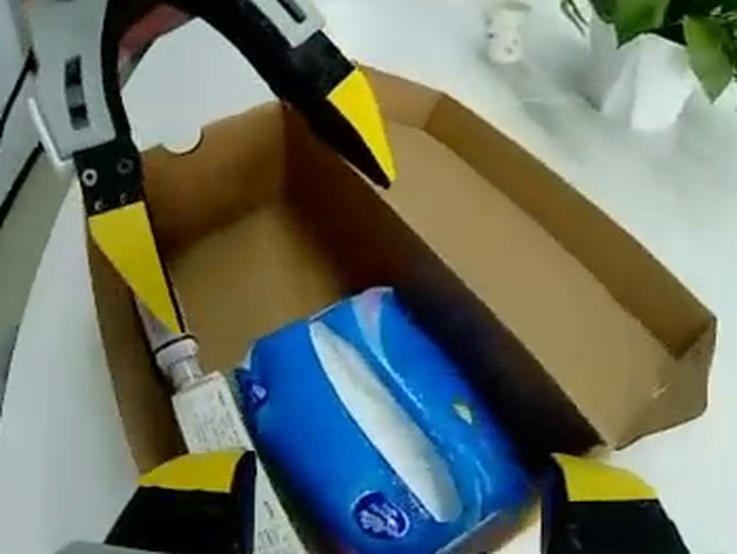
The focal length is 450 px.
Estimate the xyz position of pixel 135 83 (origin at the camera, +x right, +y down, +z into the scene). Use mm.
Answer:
(-339, -271, 529)

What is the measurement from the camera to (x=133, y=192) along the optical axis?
0.126 metres

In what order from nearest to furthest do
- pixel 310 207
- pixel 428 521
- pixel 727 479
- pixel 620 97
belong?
pixel 428 521, pixel 727 479, pixel 310 207, pixel 620 97

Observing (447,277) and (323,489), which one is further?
(447,277)

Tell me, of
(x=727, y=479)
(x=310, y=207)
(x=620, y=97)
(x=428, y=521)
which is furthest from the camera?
(x=620, y=97)

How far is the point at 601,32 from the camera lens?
390 mm

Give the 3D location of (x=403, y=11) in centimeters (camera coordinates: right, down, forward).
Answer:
(5.5, -46.2, 67.3)

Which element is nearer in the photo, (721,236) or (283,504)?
(283,504)

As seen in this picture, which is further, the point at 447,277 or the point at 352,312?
the point at 352,312

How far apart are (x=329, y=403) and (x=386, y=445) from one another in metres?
0.031

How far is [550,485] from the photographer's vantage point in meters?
0.099

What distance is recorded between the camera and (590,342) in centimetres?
22.2

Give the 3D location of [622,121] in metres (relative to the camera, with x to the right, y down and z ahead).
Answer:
(0.303, -0.185, 0.446)

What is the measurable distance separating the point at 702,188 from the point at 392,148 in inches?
13.54

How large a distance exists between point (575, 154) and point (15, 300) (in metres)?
1.711

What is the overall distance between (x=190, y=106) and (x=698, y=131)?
2.147ft

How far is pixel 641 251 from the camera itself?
25.6cm

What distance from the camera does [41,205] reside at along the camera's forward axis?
1.523 metres

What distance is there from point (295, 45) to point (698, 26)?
0.374 m

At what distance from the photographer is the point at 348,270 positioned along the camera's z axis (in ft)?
0.975

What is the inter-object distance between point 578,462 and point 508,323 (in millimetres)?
82

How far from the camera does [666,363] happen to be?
0.230 meters

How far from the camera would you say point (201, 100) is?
1.572 ft
